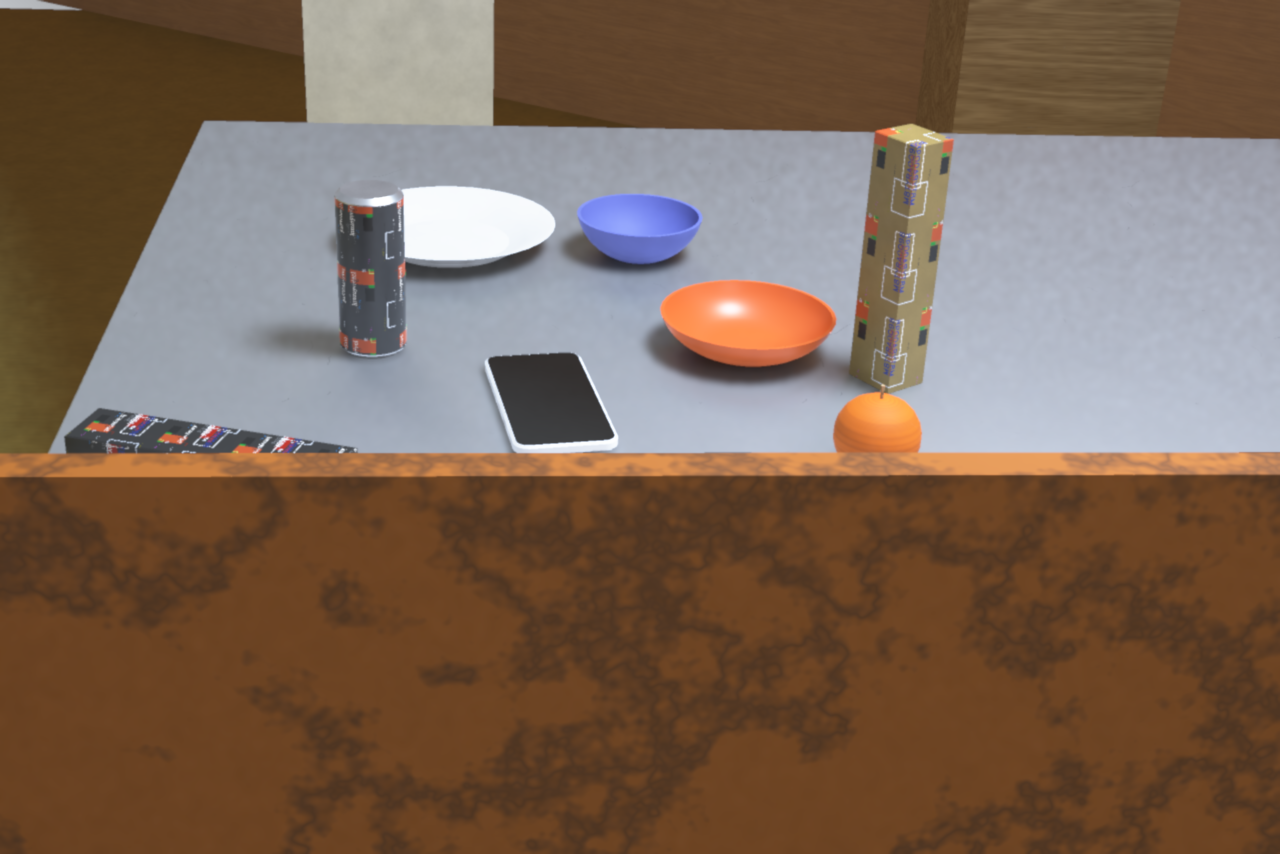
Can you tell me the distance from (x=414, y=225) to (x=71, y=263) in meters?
2.195

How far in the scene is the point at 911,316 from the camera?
134.4 centimetres

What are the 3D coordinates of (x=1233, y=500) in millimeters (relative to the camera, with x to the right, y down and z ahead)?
(250, 31, 730)

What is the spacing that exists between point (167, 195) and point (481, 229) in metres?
2.565

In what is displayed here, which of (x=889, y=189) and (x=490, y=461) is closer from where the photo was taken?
(x=490, y=461)

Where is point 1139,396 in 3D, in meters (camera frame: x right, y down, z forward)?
(0.398, -0.024, 1.381)

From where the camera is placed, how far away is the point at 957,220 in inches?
68.35

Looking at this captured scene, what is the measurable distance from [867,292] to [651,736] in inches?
26.11

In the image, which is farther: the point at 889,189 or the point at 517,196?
the point at 517,196

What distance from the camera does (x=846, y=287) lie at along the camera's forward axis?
1562mm

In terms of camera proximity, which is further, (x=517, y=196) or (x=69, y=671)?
(x=517, y=196)

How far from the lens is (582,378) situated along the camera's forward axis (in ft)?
4.417

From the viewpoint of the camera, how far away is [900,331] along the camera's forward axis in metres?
1.343

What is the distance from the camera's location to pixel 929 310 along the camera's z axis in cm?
135.4

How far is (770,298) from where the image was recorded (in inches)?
58.00

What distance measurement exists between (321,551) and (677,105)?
396.3 centimetres

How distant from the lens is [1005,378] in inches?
55.15
